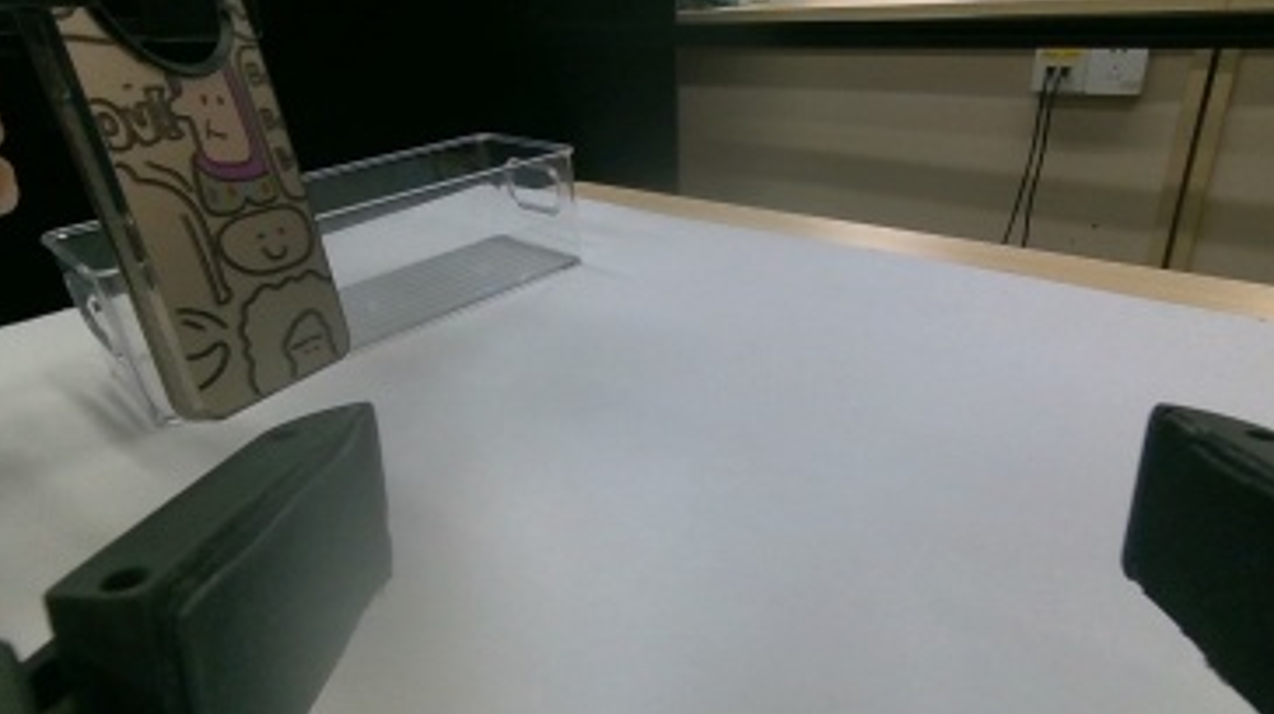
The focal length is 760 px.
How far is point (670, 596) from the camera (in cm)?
22.8
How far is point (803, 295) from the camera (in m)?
0.42
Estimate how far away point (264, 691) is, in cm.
6.5
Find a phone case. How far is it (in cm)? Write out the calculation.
Pixel: (176, 138)
Edges: (145, 52), (271, 394)
Span in the image = sqrt((271 - 145)^2 + (394 - 52)^2) = 364 px
Physical span: about 10.5 cm
Depth = focal length * physical span / span in the image = 760 * 10.5 / 364 = 21.9 cm
